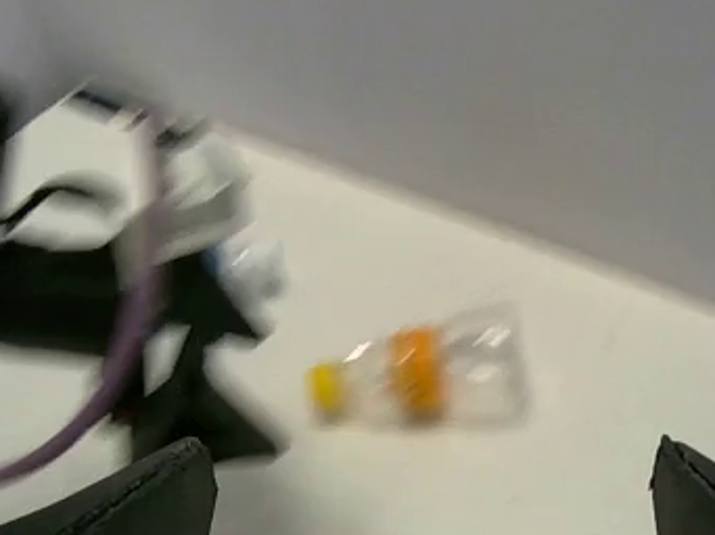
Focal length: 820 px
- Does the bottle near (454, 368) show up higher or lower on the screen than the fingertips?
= higher
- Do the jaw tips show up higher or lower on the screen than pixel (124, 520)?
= higher
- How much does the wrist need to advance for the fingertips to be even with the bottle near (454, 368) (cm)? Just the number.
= 29.5
